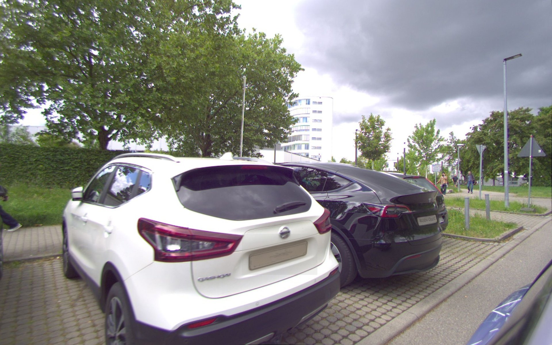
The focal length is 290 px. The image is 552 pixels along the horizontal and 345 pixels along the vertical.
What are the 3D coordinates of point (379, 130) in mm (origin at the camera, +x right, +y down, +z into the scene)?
(7228, -2479, 19281)

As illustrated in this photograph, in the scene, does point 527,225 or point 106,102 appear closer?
point 527,225

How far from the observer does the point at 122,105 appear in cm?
1117

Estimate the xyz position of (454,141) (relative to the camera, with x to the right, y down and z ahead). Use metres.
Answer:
(37.18, -5.41, 58.29)

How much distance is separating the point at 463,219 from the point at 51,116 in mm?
16679

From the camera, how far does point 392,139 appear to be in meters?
19.8

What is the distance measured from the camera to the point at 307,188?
268 centimetres

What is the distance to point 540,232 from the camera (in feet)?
23.9

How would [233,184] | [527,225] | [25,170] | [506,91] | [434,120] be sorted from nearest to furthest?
[233,184]
[527,225]
[25,170]
[506,91]
[434,120]

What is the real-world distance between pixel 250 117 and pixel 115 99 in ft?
40.5

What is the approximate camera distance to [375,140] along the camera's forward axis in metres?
19.1

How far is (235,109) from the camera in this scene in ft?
79.7

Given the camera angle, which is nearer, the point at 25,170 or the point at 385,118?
the point at 25,170

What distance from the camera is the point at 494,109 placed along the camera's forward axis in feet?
116

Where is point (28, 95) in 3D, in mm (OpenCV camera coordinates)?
(-9921, -2893, 11614)

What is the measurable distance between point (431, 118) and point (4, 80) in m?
29.2

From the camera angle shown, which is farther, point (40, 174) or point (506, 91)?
point (506, 91)

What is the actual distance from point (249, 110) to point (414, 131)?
15608 millimetres

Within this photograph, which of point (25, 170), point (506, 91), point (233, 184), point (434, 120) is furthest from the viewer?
point (434, 120)

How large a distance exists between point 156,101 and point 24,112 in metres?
6.92

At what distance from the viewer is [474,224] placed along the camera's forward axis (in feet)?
23.3

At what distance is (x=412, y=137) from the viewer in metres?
26.6

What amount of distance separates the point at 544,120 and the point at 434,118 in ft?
67.5
